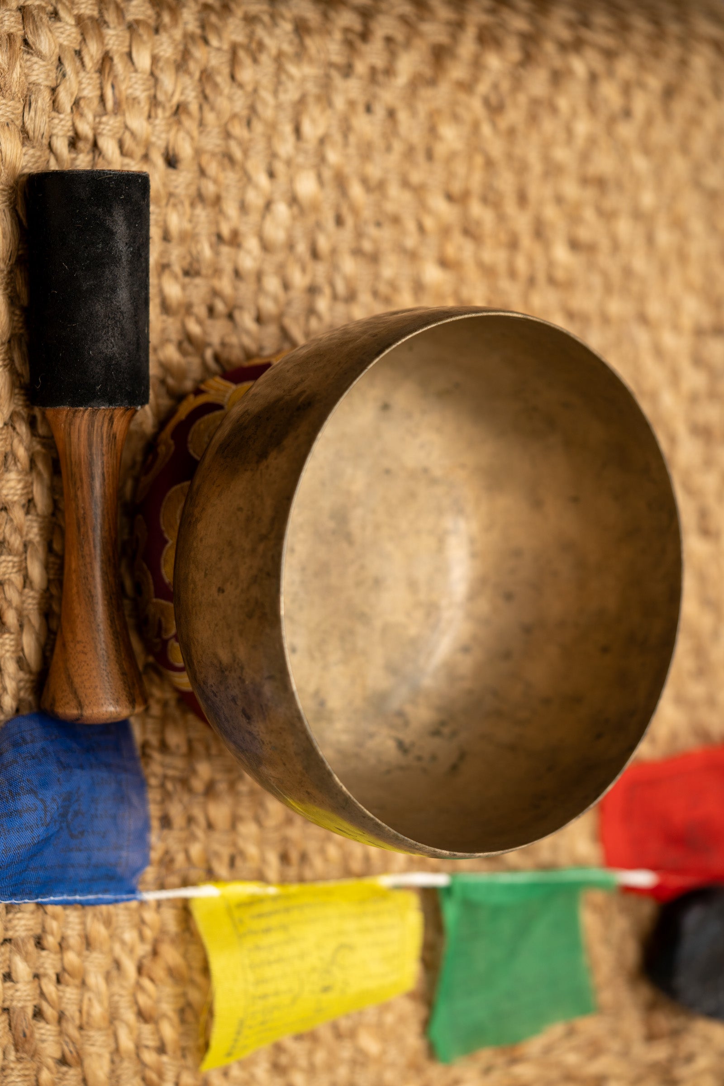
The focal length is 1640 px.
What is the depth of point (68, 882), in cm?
48.8
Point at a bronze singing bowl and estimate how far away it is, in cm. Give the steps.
Location: (430, 578)
Edges: (412, 851), (452, 308)
Size in pixels = √((452 − 412)² + (851 − 308)²) = 544 px
Actual size ≈ 17.4 cm
Depth = focal length × actual size / size in pixels = 1640 × 17.4 / 544 = 52.5 cm
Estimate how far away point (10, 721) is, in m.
0.481
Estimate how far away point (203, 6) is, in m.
0.515
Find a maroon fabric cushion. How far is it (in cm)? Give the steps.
Location: (169, 508)
Edges: (150, 652), (205, 381)
Size in pixels = √((205 − 150)² + (652 − 381)²) = 277 px
Actual size ≈ 8.3 cm
Depth = focal length × actual size / size in pixels = 1640 × 8.3 / 277 = 49.1 cm
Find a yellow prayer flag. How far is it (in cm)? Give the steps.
Location: (302, 957)
Edges: (213, 987), (421, 916)
Size in pixels = √((421 − 213)² + (987 − 916)²) = 220 px
Actual size ≈ 7.0 cm
Depth = focal length × actual size / size in pixels = 1640 × 7.0 / 220 = 52.2 cm
